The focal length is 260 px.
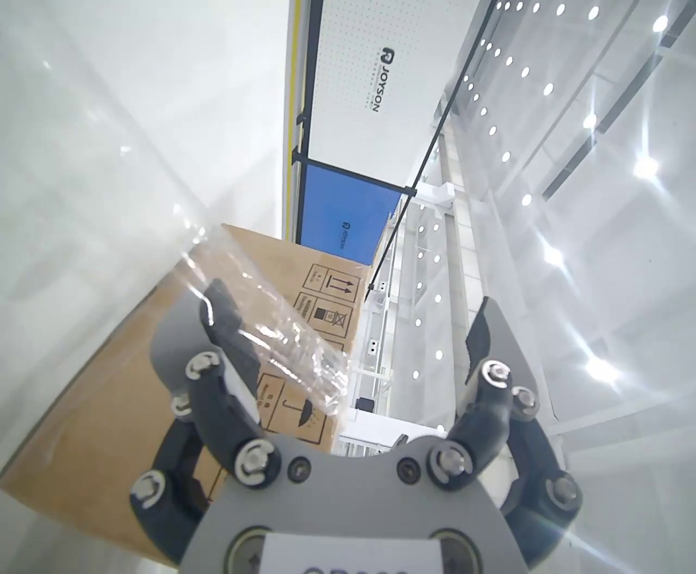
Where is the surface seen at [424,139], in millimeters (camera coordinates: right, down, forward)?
(556, -1183, 2064)

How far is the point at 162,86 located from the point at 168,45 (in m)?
0.02

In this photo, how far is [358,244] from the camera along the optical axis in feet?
9.85

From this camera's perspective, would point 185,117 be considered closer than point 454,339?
Yes

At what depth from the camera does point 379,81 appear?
1.83 m

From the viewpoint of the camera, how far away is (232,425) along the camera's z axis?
0.228 feet

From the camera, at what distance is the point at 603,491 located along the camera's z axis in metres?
3.60

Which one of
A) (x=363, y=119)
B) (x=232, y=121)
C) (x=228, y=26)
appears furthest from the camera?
(x=363, y=119)

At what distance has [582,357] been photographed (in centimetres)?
460.7

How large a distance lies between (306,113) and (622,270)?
17.917ft

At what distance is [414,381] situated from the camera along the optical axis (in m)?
7.32

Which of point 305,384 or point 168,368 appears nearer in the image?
point 168,368

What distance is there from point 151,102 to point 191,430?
0.607 feet

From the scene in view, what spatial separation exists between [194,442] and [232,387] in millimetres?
21

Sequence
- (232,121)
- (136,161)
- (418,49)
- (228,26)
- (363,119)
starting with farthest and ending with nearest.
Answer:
(363,119) > (418,49) > (232,121) > (228,26) > (136,161)

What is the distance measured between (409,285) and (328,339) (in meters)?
8.44

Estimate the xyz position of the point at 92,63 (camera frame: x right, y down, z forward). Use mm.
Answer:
(-123, -105, 107)

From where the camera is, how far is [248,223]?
1.092 feet

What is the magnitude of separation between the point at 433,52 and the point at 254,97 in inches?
80.55

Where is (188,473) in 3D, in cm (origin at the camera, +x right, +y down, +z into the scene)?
(-4.9, 5.5, 7.3)

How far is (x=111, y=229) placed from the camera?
147 millimetres

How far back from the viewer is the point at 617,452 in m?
3.58

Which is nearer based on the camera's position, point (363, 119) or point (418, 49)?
point (418, 49)
